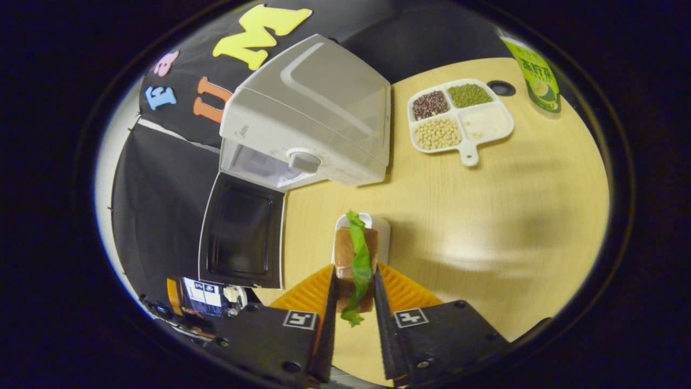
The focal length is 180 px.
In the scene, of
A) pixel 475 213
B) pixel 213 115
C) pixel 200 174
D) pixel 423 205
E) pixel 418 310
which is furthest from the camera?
pixel 200 174

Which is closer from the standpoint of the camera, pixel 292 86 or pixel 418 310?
pixel 418 310

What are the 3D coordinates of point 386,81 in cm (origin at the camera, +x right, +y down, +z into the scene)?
(9.1, -30.4, 30.4)

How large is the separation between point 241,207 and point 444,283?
1.736 feet

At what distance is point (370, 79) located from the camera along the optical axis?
0.257 meters

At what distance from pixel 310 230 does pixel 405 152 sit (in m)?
0.277

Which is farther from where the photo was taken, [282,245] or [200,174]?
[200,174]

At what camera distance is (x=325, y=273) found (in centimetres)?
12.4

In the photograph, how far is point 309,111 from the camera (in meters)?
0.161

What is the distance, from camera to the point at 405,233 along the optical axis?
0.708 feet

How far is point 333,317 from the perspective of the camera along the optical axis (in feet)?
0.255

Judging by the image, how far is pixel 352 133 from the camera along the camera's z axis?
203 millimetres

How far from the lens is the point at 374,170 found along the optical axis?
0.228m

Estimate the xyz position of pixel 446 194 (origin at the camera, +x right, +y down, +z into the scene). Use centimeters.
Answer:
(12.4, -0.5, 19.1)

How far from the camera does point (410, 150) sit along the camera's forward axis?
254 mm

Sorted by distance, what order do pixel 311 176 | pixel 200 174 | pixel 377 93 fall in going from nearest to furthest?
pixel 377 93 < pixel 311 176 < pixel 200 174

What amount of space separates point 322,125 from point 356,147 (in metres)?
0.054

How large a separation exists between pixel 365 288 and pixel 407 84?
0.456 m

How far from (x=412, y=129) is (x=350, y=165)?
0.135 meters

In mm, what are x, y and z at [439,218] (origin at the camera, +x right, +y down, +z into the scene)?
(113, 27, 189)

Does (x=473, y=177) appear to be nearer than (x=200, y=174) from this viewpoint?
Yes

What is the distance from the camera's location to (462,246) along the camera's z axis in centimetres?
15.6

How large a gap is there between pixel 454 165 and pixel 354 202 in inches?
7.18
